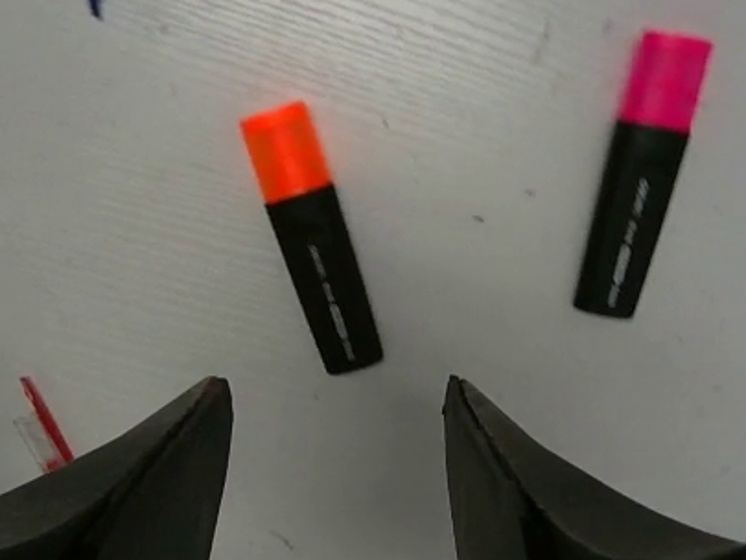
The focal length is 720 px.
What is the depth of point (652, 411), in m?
0.30
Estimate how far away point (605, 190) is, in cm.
27.3
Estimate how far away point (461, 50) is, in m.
0.27
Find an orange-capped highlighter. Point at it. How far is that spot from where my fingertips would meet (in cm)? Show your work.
Where the fingertips would meet: at (336, 395), depth ≈ 14.9 cm
Orange-capped highlighter: at (314, 238), depth ≈ 27.3 cm
Ahead = object depth - fingertip depth = 27.3 - 14.9 = 12.4 cm
Right of the fingertips ≈ -1.4 cm
Down from the fingertips ≈ -4.5 cm
Total distance = √(ahead² + right² + down²) = √(12.4² + (-1.4)² + (-4.5)²) = 13.3 cm
